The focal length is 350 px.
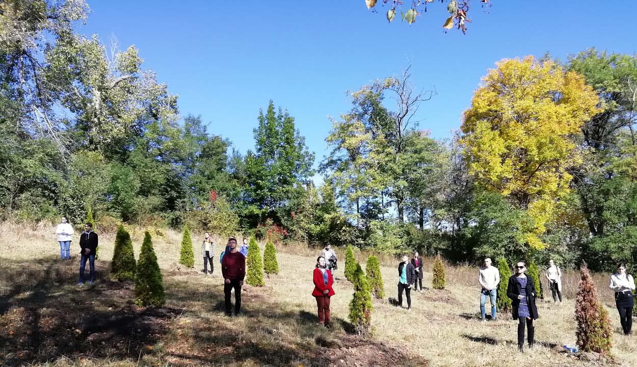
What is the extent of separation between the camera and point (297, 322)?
8.53 metres

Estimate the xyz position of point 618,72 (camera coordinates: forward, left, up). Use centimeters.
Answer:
(2639, -2244, 829)

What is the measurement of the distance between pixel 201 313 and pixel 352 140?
2364 cm

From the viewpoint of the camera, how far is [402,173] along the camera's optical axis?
3075 centimetres

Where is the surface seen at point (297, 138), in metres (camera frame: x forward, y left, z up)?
(37.44, 2.19, 4.73)

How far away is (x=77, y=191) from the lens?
69.4 ft

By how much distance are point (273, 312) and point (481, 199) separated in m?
19.2

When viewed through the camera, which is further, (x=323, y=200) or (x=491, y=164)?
(x=323, y=200)

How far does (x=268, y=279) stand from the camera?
1530cm

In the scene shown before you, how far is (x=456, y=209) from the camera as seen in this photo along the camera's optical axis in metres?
29.0

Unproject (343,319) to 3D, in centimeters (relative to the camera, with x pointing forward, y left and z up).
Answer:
(926, -66, -357)

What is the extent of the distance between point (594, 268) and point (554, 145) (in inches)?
403

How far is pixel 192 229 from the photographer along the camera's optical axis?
29328mm

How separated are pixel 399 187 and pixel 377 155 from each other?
3365 mm

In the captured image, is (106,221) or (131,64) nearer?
(106,221)

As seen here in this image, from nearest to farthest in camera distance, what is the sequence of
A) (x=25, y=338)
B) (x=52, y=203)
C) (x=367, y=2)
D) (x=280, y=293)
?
(x=367, y=2), (x=25, y=338), (x=280, y=293), (x=52, y=203)

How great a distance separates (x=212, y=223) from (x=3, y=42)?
710 inches

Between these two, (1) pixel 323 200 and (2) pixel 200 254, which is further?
(1) pixel 323 200

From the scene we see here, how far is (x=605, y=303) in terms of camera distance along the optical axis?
15016mm

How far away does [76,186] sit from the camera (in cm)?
2102

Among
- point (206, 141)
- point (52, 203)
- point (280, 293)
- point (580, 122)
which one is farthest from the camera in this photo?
point (206, 141)

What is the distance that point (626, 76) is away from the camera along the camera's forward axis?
86.3ft

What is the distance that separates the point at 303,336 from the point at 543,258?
78.2ft
